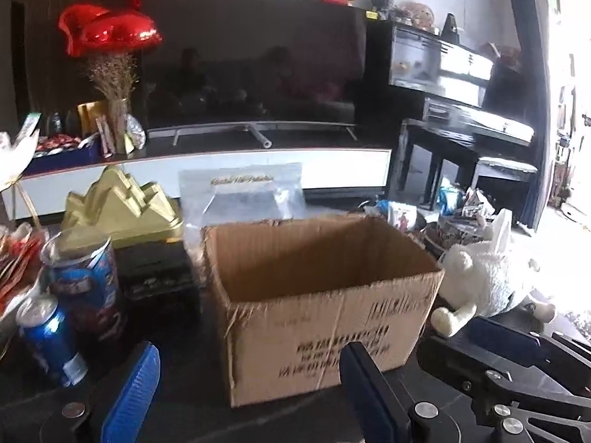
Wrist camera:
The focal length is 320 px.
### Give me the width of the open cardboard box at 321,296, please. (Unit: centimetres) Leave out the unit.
20.5

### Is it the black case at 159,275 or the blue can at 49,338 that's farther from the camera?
black case

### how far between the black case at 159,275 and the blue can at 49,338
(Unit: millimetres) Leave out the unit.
172

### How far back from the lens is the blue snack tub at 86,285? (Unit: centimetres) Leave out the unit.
34.9

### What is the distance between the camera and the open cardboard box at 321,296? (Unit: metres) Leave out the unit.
0.263

